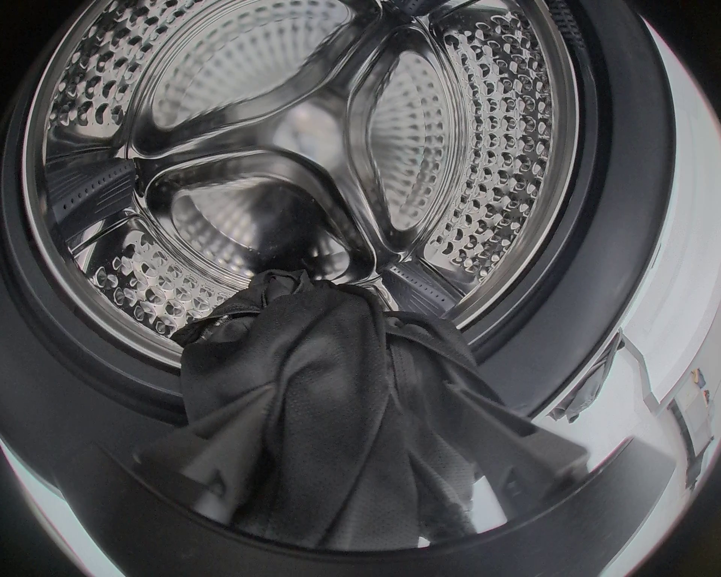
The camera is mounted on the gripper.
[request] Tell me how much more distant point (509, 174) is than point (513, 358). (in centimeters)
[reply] 8.2
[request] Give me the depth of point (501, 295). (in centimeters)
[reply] 12.4
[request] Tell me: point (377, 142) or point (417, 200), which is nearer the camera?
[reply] point (377, 142)
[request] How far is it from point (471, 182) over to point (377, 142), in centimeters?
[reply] 14.2
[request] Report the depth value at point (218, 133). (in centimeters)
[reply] 15.7
